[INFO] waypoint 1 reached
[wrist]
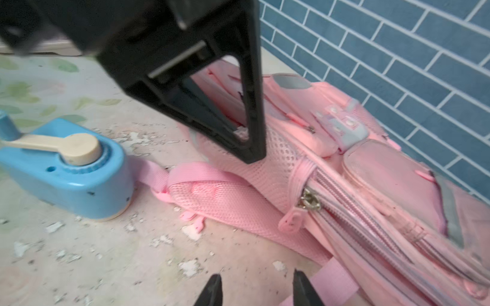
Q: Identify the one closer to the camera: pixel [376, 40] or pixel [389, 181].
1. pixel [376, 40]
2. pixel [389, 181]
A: 2.
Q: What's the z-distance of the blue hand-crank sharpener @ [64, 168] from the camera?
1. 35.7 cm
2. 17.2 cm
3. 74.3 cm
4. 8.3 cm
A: 2.
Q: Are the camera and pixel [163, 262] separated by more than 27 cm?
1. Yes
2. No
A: 2.
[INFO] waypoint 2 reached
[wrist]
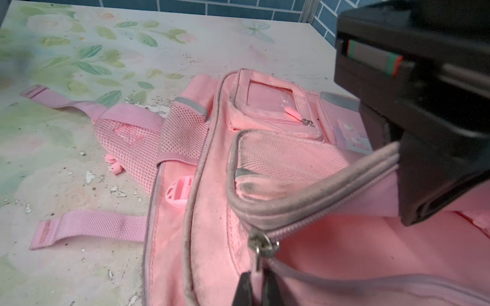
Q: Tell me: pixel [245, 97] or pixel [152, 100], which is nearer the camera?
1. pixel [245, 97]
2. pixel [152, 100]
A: 1.
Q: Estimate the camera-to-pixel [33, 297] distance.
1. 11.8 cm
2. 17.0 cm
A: 2.
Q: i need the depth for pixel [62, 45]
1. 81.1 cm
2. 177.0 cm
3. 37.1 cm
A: 3.
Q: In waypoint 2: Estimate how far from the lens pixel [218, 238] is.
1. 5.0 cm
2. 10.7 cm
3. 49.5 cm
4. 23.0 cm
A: 2.
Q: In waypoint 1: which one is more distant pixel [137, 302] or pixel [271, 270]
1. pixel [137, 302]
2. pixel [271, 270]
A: 2.
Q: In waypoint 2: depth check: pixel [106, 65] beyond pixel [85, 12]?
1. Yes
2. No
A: 2.
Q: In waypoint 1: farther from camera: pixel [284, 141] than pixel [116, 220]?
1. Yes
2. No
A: 2.
